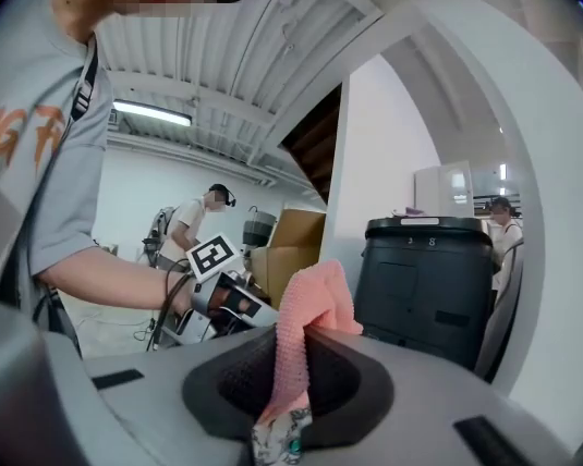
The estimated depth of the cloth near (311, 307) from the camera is 0.10 m.
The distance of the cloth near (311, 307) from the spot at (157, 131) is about 4.00 m.
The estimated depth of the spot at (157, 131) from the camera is 2.38 m.
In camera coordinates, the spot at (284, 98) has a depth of 1.70 m.
